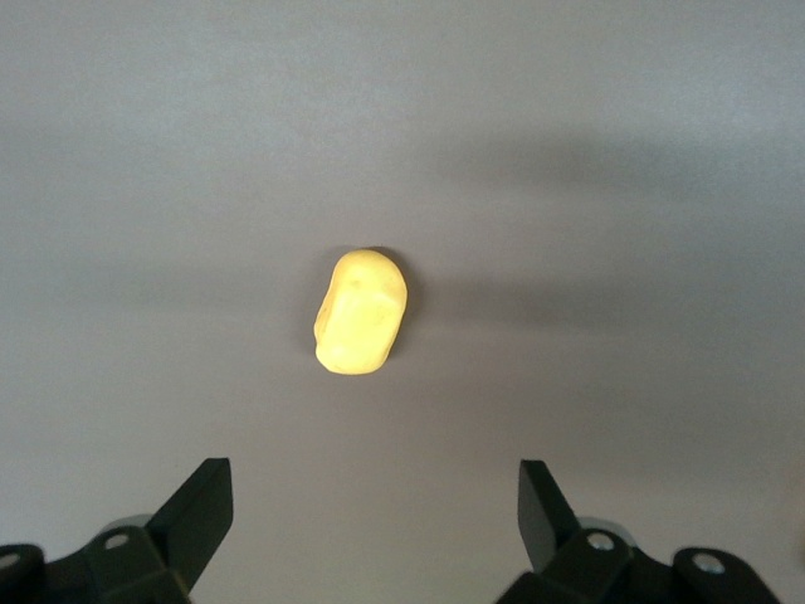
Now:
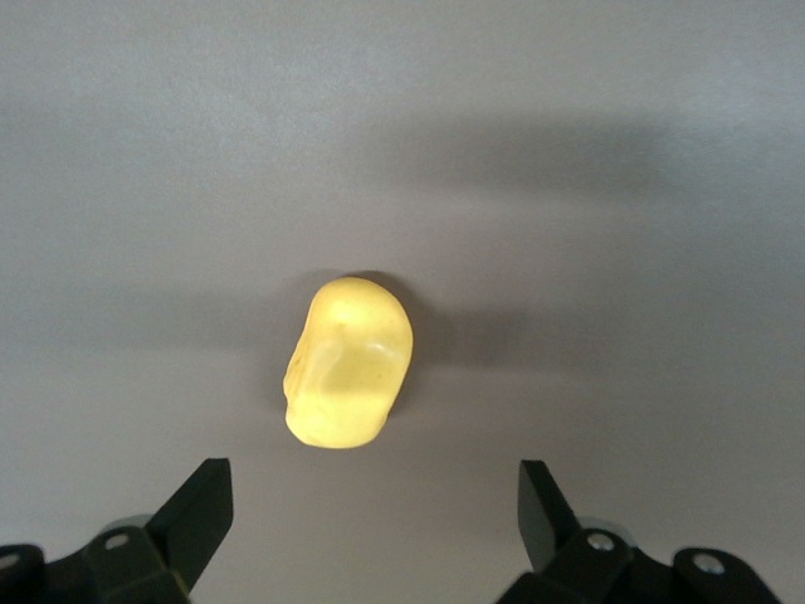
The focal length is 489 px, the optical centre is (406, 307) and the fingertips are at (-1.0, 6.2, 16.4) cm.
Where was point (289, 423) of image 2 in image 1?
[318, 355]
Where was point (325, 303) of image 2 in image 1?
[345, 266]
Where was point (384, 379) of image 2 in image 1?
[386, 319]
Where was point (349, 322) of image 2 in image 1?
[361, 279]
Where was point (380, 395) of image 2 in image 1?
[385, 331]
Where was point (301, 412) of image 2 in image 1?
[327, 346]
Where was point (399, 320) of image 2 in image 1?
[397, 278]
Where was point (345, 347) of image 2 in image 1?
[359, 297]
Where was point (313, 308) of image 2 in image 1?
[337, 270]
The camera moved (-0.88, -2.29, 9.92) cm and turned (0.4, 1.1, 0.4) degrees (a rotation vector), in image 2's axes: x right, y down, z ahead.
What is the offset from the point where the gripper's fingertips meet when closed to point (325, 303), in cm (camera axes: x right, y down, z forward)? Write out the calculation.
In image 1: (345, 266)
Lens distortion: small
With the camera's turn undone = (345, 266) rotated by (-0.4, -1.1, -0.4) degrees = (335, 270)
Disparity in y = 270 - 303 = -33 px
Pixels from centre = 270 - 307 = -37 px
Depth = (focal length × move down - pixels from centre × move ahead) / disparity = (489 × (-2.29) - (-37) × 9.92) / (-33) = (-1119.81 - (-367.04)) / (-33) = -752.77 / (-33) = 22.8 cm
Right of the camera = (x - centre x) × depth / focal length = (325 - 406) × 22.8 / 489 = -3.8 cm
Down from the camera = (y - centre y) × depth / focal length = (303 - 307) × 22.8 / 489 = -0.2 cm
Offset = (right, down, depth) - fingertips = (-3.8, -0.2, 22.8) - (-1.0, 6.2, 16.4) = (-2.8, -6.4, 6.4) cm
Is that point where the fingertips would close? no
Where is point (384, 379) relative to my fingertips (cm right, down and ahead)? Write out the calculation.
In image 1: (386, 319)
Lens distortion: small
With the camera's turn undone = (386, 319) rotated by (-0.4, -1.1, -0.4) degrees = (377, 323)
Disparity in y = 323 - 379 = -56 px
Pixels from centre = 323 - 307 = 16 px
Depth = (focal length × move down - pixels from centre × move ahead) / disparity = (489 × (-2.29) - 16 × 9.92) / (-56) = (-1119.81 - 158.72) / (-56) = -1278.53 / (-56) = 22.8 cm
Right of the camera = (x - centre x) × depth / focal length = (384 - 406) × 22.8 / 489 = -1.0 cm
Down from the camera = (y - centre y) × depth / focal length = (379 - 307) × 22.8 / 489 = 3.4 cm
Offset = (right, down, depth) - fingertips = (-1.0, 3.4, 22.8) - (-1.0, 6.2, 16.4) = (0.0, -2.8, 6.4) cm
Is that point where the fingertips would close? no
